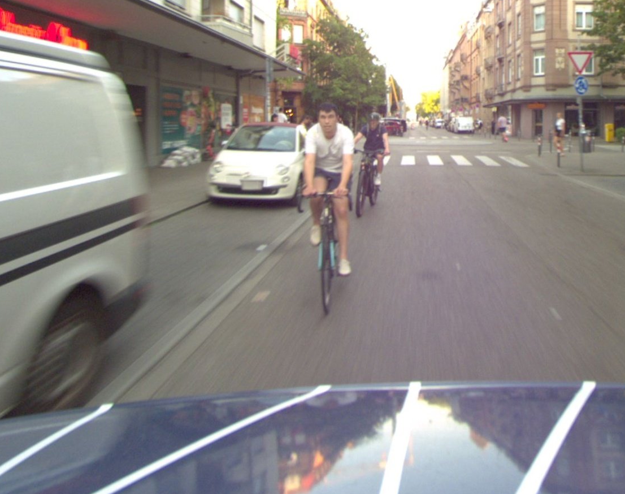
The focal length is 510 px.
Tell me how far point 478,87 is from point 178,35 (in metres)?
62.6

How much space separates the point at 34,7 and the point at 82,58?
200 centimetres

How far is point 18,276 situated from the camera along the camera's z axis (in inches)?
105

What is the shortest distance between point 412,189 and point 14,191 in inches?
398

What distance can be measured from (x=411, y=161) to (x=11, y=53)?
43.4ft

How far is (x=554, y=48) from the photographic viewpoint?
1360 inches

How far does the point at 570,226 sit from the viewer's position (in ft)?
24.9

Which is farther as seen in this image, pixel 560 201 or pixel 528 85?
pixel 528 85

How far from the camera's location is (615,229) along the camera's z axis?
732 centimetres

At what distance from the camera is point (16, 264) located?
270cm

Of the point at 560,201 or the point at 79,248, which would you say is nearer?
the point at 79,248

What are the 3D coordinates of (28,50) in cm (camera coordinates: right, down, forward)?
(-502, -362, 996)

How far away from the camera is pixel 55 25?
10665 millimetres

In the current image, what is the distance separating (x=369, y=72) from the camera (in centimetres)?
4298

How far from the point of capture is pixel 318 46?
158 feet

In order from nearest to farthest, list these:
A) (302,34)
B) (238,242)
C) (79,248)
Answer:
(79,248), (238,242), (302,34)

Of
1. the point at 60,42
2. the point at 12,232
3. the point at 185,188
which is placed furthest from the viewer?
the point at 185,188

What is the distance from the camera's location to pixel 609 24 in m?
24.1

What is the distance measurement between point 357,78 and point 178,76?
32330 millimetres

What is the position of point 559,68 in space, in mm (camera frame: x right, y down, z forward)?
(18854, -13289, 34856)

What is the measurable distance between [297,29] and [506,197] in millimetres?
44324

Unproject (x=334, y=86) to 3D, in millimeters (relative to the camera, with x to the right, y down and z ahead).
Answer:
(2235, -15697, 49286)

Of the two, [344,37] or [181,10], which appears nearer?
[181,10]
